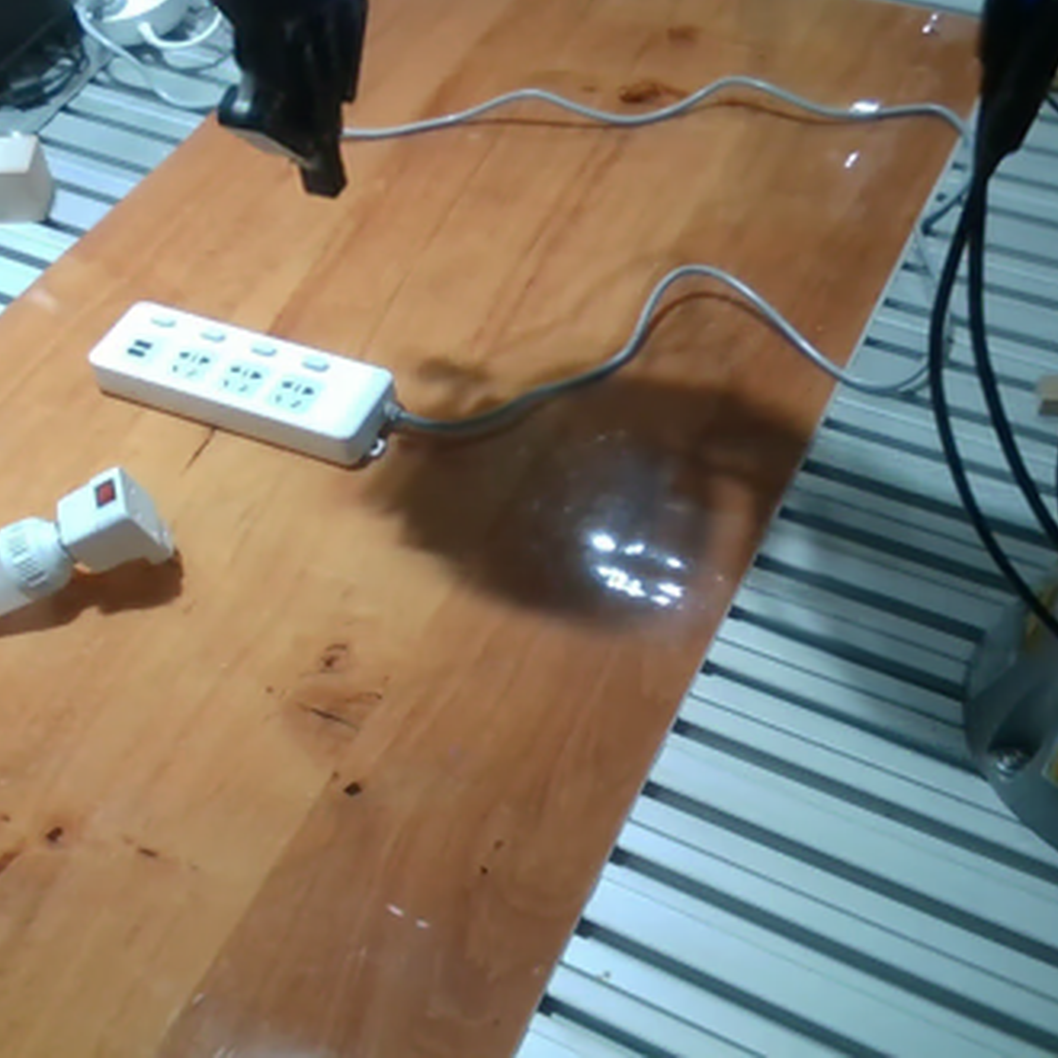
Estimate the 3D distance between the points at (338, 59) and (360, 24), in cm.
3.5
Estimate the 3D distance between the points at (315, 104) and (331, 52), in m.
0.03
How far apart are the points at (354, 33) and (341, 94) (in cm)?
3.4
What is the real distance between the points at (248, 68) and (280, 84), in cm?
2.0
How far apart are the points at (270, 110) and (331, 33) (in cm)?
5.8
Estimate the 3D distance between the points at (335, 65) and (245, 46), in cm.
6.2
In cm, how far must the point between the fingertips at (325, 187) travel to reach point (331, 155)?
2.1
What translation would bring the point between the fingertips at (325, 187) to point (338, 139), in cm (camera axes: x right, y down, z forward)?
1.0, -2.3, -2.2
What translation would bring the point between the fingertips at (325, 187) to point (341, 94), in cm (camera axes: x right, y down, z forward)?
1.3, -4.5, -3.3
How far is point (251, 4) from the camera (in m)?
0.72
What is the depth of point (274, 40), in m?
0.74
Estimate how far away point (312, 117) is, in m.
0.79
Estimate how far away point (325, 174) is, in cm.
82.9
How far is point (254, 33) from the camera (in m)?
0.74
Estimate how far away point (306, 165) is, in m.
0.82
